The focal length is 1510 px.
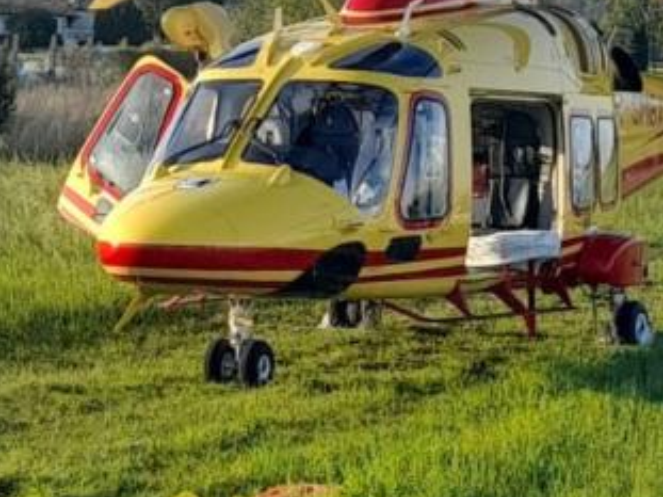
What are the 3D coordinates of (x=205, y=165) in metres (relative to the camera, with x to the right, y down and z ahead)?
(-0.76, -0.50, 9.05)

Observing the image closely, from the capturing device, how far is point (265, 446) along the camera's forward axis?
8.25 m

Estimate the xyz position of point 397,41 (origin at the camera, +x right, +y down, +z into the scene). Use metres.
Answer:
(0.43, -1.36, 9.84)

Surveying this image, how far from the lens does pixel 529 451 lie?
771 centimetres

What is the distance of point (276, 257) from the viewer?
8592 mm

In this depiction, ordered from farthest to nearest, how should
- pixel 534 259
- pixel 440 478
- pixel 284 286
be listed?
pixel 534 259, pixel 284 286, pixel 440 478

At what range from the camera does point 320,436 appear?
8517 mm

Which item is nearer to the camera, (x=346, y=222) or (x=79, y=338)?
(x=346, y=222)

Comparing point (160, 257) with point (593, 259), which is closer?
point (160, 257)

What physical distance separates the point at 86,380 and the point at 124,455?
209 centimetres

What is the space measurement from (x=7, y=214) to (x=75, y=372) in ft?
18.0

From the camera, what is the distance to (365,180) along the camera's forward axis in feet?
30.5

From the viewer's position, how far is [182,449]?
8.14 meters

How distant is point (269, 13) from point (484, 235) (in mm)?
25067

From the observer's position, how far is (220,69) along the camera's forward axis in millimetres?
9759

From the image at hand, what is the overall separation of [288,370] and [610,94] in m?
3.60

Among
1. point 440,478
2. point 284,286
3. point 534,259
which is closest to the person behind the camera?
point 440,478

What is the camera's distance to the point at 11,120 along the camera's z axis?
25.6 m

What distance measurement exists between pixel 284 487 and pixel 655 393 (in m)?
2.83

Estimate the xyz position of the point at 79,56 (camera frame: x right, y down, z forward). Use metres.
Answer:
(-6.39, -4.87, 37.96)

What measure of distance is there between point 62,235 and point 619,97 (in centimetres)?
563

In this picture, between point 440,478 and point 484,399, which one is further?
point 484,399

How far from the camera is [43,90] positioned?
30.1m
